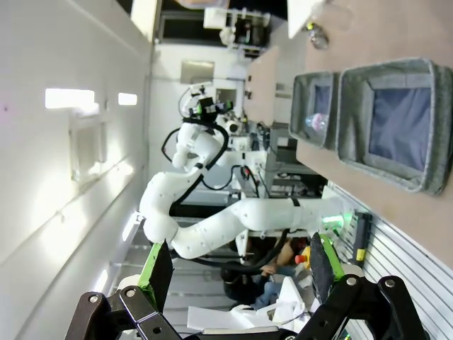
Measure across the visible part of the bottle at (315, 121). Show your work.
Real size: about 5.6 cm
Opposite edges: (314, 130), (318, 112)
Size in the image = sqrt((318 - 314)^2 + (130 - 112)^2) = 18 px
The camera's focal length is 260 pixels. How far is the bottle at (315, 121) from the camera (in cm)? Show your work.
Distance from the camera = focal length * real size / size in the image = 260 * 5.6 / 18 = 80.9 cm
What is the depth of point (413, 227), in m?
0.405
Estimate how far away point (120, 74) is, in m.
3.706
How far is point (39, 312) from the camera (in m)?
1.600
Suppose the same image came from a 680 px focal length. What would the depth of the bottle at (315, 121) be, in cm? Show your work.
Distance from the camera = focal length * real size / size in the image = 680 * 5.6 / 18 = 211.6 cm
